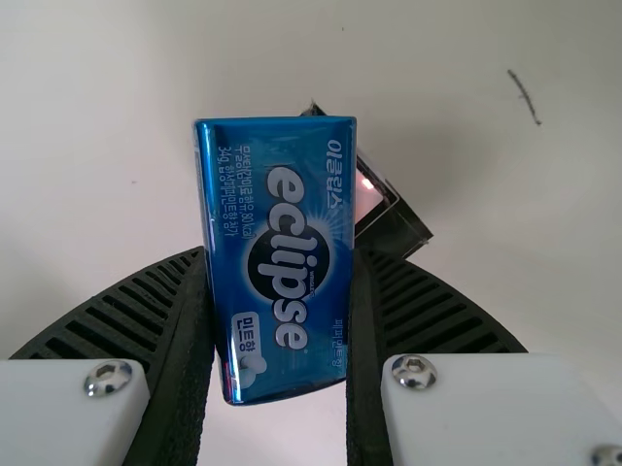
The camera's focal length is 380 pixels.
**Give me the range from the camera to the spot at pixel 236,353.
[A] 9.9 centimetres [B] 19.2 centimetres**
[A]

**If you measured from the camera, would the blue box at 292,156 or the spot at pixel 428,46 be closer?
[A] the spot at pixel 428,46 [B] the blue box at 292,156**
[B]

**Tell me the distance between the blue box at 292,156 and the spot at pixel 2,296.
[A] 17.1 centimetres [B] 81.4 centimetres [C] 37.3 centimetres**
[A]

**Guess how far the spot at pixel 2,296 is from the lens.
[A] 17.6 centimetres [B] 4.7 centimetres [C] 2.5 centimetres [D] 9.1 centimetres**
[A]

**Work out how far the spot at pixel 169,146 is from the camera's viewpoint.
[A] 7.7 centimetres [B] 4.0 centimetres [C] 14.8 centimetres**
[C]

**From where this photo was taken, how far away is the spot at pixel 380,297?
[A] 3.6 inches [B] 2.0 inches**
[A]

